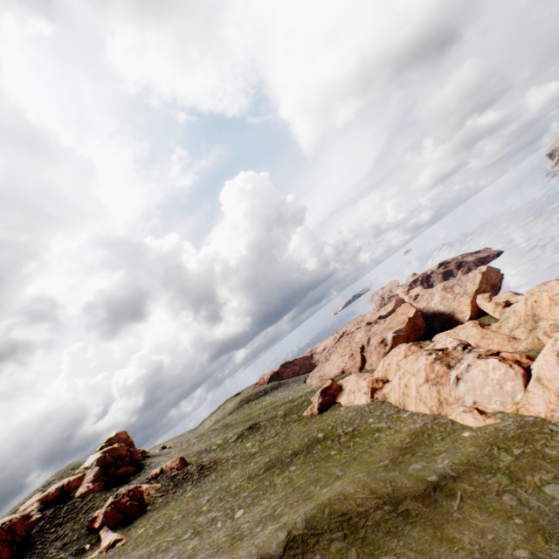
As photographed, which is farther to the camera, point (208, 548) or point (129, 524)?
point (129, 524)

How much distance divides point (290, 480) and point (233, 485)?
27.7ft

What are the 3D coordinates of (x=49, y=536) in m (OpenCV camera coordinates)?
(-27.79, 31.06, 33.75)

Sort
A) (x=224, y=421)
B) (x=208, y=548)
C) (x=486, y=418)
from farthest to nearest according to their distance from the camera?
(x=224, y=421), (x=486, y=418), (x=208, y=548)

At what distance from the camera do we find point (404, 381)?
38062 millimetres

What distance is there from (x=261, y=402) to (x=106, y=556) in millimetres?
52525

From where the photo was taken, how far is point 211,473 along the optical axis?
129 feet

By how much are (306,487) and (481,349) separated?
2536cm

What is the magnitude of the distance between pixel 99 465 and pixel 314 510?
1602 inches

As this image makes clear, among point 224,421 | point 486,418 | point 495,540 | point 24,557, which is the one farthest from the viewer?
point 224,421

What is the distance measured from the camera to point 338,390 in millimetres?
59469

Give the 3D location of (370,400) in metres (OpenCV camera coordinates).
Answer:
(14.72, 19.50, 45.06)

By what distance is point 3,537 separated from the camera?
3312 cm

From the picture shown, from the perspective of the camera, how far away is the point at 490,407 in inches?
1105

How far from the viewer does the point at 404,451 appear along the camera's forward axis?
25609 millimetres

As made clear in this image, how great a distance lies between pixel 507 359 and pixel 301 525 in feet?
92.3

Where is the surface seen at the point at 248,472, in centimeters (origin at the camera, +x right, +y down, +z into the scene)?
(-392, 2446, 3534)

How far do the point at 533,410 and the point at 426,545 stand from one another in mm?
17696

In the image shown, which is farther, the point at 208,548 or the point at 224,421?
the point at 224,421

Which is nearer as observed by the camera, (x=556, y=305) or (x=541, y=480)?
(x=541, y=480)

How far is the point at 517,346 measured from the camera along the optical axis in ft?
136

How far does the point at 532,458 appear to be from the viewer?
1841cm

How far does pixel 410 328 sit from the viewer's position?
243 ft
